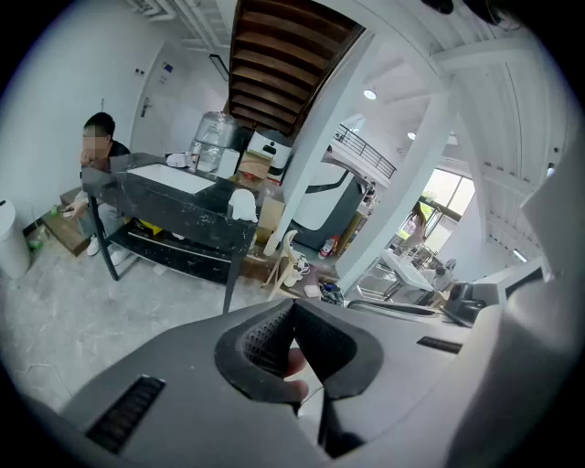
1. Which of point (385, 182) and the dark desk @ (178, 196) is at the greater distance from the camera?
point (385, 182)
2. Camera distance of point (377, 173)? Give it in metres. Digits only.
5.840
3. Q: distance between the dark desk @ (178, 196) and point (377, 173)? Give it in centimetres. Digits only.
763.9
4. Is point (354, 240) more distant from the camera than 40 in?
yes
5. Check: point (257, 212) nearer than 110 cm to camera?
yes
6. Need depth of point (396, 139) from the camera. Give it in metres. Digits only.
5.050
